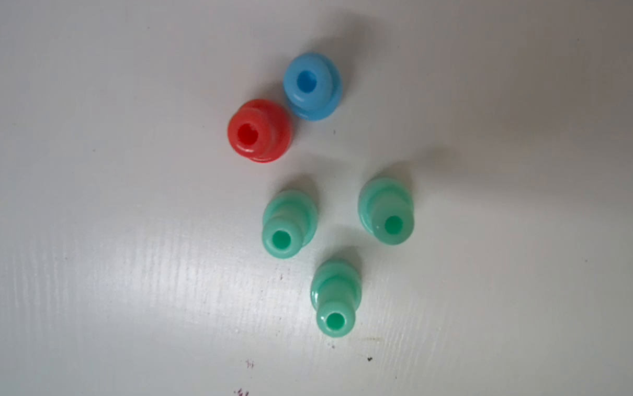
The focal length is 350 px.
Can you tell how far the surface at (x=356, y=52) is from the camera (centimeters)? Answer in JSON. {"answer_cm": 16.9}
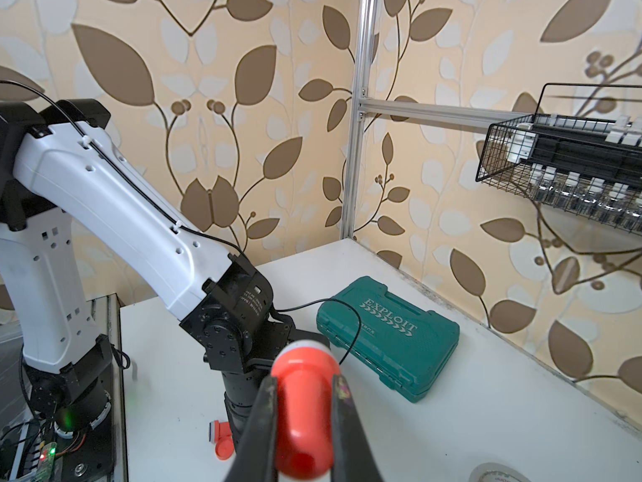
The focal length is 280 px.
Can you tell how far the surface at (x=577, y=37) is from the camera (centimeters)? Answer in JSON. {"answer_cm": 46.1}
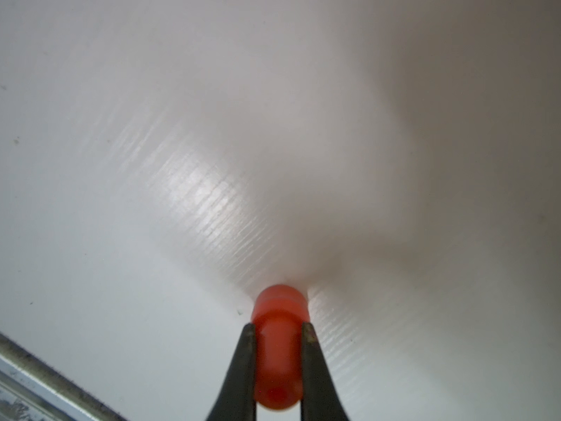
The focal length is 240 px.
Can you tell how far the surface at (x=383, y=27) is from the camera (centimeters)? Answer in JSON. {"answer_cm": 7.7}
